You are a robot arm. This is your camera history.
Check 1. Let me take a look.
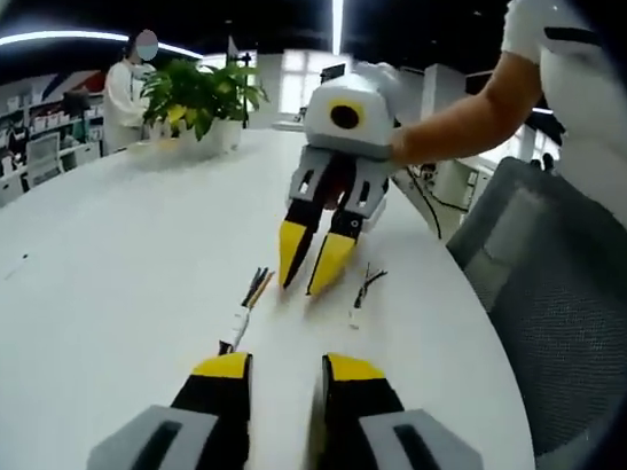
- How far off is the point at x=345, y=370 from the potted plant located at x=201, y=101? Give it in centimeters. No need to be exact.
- 67 centimeters
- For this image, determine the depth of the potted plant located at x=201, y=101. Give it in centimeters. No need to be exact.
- 52 centimeters
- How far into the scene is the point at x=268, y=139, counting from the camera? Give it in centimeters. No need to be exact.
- 111 centimeters
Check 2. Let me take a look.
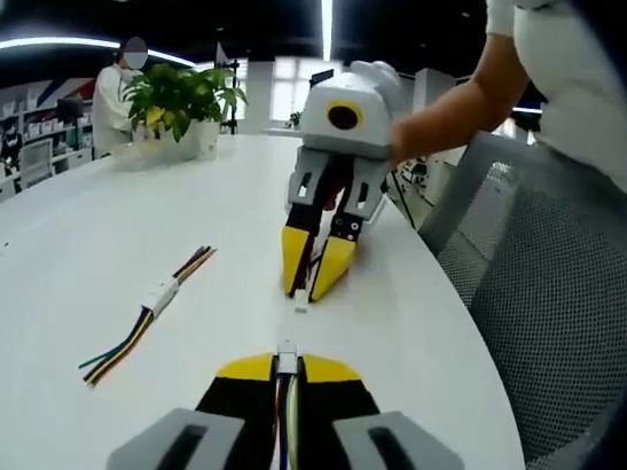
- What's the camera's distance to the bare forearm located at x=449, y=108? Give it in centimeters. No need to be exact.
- 27 centimeters
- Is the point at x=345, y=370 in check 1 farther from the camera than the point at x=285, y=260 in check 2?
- No
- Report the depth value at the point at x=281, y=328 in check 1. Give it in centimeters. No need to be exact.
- 17 centimeters
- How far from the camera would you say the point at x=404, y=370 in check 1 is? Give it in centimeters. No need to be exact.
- 14 centimeters
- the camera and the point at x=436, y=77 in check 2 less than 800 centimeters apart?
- Yes
